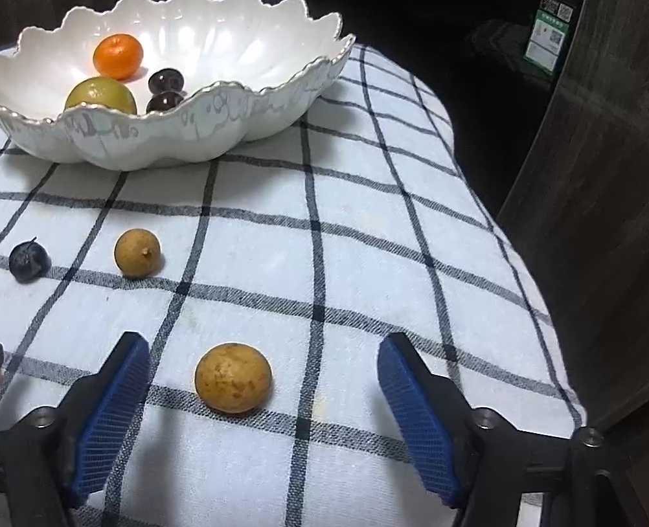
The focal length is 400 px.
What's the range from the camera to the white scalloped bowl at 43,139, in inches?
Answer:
Close to 6.4 in.
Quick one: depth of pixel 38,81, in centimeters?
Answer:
The camera is 24.5 cm from pixel 38,81.
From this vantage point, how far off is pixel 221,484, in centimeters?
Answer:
It's roughly 12.0 cm from the lens.
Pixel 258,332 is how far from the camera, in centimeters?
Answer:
Looks like 16.5 cm.
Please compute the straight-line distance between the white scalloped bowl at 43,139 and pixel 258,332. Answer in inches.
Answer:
Roughly 5.9 in in a straight line.
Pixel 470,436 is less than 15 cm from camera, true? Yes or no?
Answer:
yes
